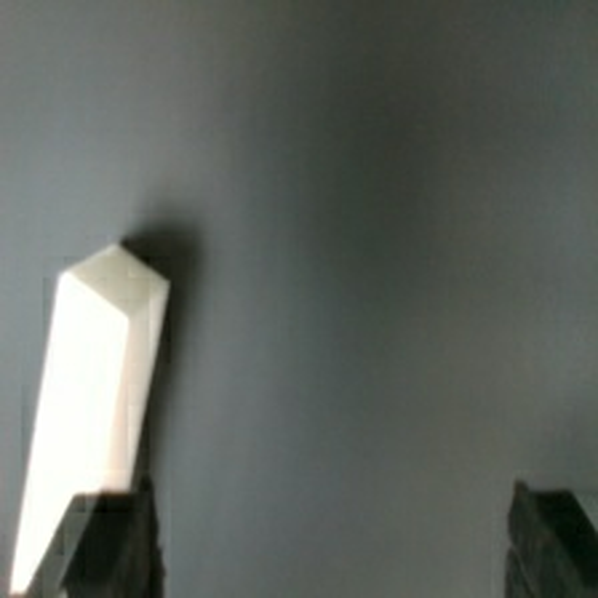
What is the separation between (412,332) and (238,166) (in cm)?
6.9

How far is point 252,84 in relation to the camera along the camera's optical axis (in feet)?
0.47

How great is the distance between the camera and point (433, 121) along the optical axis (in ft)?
0.46

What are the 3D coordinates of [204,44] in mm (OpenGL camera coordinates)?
(-33, 47, -142)

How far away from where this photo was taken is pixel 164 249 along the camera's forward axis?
0.15 metres

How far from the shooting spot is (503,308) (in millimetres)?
144

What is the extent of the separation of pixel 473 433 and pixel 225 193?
10.0cm

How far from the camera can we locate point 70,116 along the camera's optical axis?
0.15 m

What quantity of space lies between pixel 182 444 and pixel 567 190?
0.470 ft

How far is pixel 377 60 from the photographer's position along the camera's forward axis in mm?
138

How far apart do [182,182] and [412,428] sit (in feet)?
0.31

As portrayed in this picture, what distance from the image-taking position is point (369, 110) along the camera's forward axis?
140 millimetres

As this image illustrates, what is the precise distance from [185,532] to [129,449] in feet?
0.10

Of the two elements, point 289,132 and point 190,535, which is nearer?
point 289,132

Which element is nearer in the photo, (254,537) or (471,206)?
(471,206)

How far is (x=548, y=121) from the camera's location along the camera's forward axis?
13.6 centimetres

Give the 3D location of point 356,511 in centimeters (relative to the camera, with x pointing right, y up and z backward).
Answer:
(2.0, -4.6, -15.8)

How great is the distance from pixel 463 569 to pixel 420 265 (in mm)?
67

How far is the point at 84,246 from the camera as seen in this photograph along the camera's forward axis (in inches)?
6.08

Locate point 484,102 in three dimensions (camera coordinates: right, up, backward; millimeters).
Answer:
(59, 35, -137)
